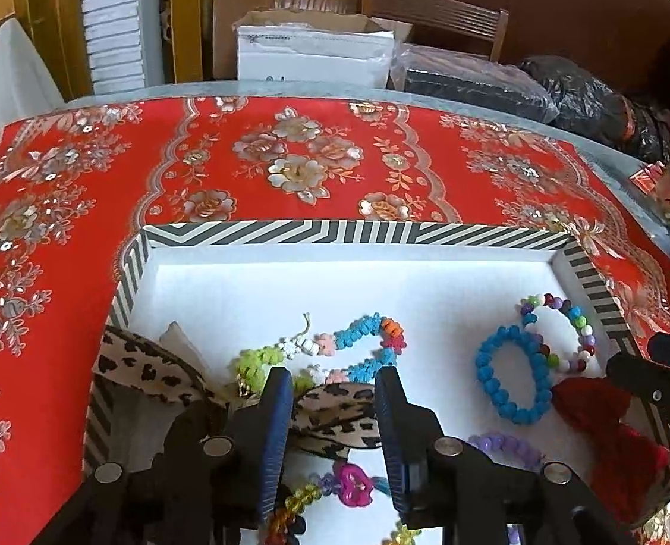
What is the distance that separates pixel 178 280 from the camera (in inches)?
8.86

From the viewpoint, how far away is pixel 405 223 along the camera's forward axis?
23.4cm

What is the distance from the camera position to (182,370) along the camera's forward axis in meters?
0.157

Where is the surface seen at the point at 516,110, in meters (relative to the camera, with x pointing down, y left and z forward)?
(-0.299, -0.332, 0.564)

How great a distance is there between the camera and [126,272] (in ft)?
0.595

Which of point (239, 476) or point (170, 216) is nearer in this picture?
point (239, 476)

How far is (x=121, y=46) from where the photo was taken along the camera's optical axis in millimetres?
746

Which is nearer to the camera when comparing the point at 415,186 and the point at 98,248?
the point at 98,248

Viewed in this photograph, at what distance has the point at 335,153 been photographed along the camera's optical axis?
356 mm

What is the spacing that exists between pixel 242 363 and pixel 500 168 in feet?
1.184

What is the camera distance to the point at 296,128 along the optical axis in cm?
38.2

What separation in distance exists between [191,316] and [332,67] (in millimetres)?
490

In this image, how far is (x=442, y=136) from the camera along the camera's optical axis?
0.417m

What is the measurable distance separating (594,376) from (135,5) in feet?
3.785

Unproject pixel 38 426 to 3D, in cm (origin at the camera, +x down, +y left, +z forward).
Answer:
(8.8, 17.4, 14.7)

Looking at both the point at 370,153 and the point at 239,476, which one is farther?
the point at 370,153

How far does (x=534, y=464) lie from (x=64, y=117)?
1.984 ft

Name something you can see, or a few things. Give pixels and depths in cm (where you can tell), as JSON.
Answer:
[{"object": "green-and-blue bead strand", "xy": [329, 345]}, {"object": "red floral tablecloth", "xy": [276, 164], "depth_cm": 32.9}, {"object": "white box", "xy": [311, 54], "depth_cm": 51.3}, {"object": "leopard bow", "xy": [335, 417], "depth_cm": 14.6}]
